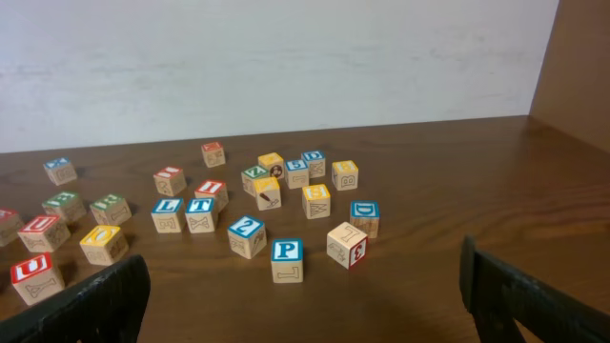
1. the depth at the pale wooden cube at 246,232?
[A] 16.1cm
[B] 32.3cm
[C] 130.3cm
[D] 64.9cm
B
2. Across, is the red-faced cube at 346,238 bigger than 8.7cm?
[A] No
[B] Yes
A
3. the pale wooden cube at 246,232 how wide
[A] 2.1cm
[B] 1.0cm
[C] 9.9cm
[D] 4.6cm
D
